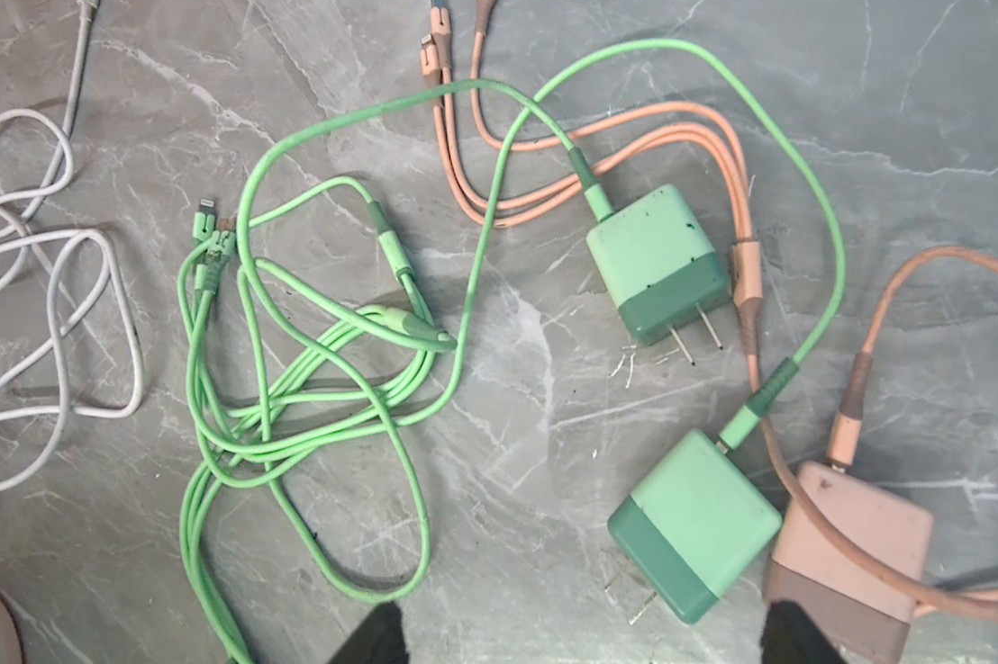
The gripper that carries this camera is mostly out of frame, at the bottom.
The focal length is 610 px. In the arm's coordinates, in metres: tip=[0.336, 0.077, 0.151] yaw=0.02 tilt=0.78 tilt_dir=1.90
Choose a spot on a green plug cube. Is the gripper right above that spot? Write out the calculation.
Green plug cube: pixel (691, 523)
Spot straight below the gripper: (675, 541)
Gap right in the picture ≈ 0.005 m
Gap up in the picture ≈ 0.006 m
Picture right, in the arm's axes = (cos(yaw), sin(yaw)) = (cos(0.02), sin(0.02)) = (1.000, 0.020)
Picture up, in the arm's axes = (-sin(yaw), cos(yaw)) = (-0.020, 1.000)
Move = gap right · picture right + gap up · picture up = 0.005 · (1.000, 0.020) + 0.006 · (-0.020, 1.000) = (0.005, 0.006) m
Target = tip + move = (0.336, 0.077) + (0.005, 0.006) = (0.341, 0.083) m
Distance to move = √(0.005² + 0.006²) = 0.008 m
Lined up (within 0.02 m)? 0.008 < 0.02, so yes
